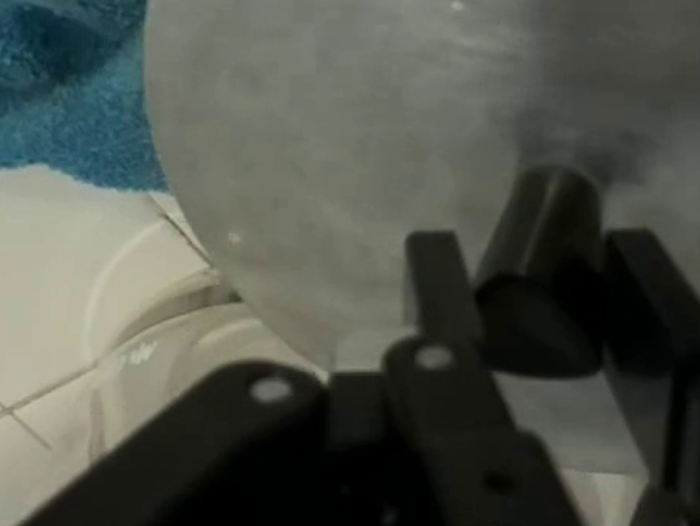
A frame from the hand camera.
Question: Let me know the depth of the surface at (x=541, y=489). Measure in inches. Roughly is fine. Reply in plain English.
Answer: The surface at (x=541, y=489) has a depth from the camera of 4 in.

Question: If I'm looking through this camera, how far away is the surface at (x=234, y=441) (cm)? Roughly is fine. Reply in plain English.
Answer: The surface at (x=234, y=441) sits 11 cm from the camera.

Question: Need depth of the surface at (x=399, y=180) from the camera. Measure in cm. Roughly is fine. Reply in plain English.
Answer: From the viewpoint of this photo, the surface at (x=399, y=180) is 19 cm away.

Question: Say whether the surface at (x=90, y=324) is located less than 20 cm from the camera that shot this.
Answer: no

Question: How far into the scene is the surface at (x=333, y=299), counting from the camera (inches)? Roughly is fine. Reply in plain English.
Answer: The distance from the camera to the surface at (x=333, y=299) is 8 in.

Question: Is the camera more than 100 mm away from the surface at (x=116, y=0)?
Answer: yes

